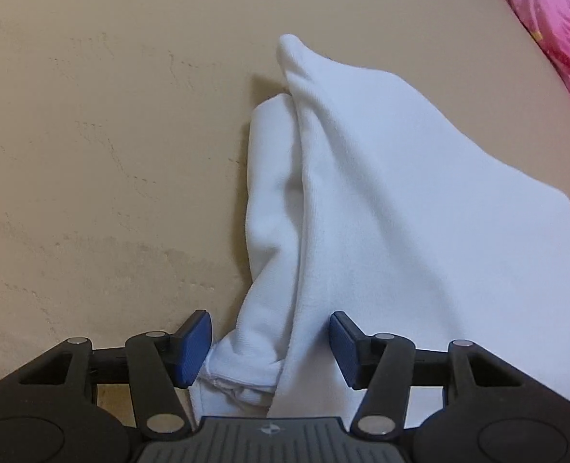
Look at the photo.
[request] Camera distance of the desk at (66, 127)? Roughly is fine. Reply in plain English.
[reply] I'd estimate 166 millimetres.
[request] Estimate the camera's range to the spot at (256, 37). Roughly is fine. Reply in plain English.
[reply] Close to 247 millimetres.
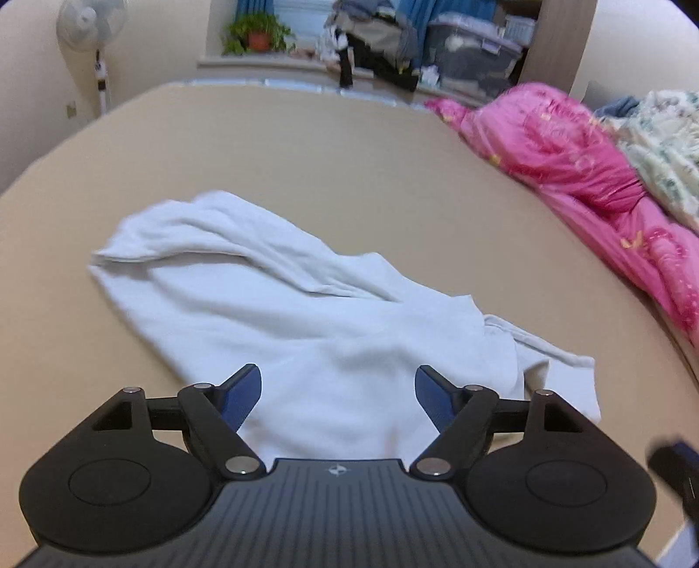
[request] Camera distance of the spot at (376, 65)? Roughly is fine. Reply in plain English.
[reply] I'd estimate 1436 millimetres.
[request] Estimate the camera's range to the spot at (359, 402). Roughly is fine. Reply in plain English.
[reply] Close to 203 millimetres.
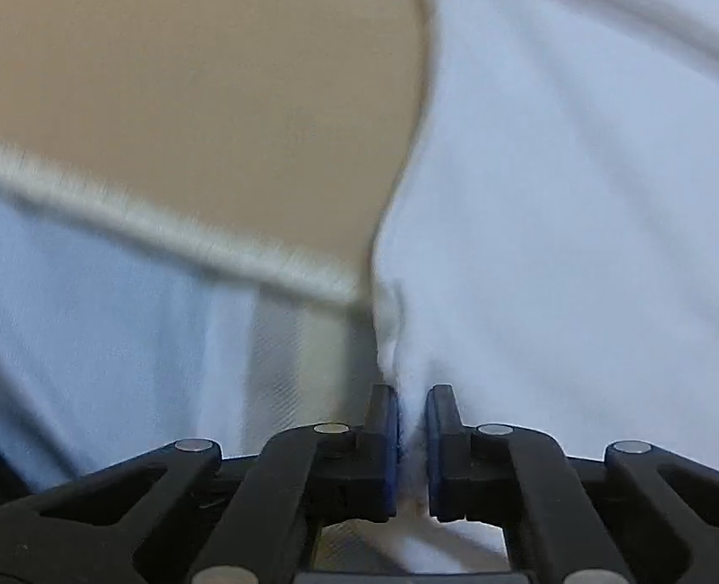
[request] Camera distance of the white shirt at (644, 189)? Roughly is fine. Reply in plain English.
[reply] I'd estimate 300 millimetres.
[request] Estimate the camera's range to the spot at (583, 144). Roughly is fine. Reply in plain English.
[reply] Close to 305 millimetres.
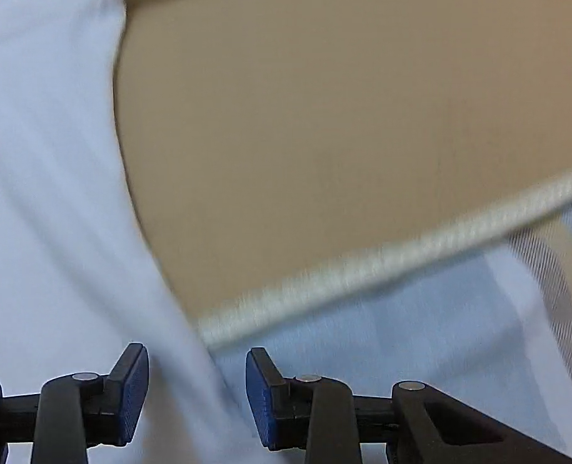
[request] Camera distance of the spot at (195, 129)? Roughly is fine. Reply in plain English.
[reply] I'd estimate 217 millimetres.
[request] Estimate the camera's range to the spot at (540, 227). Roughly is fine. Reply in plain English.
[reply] Close to 172 millimetres.
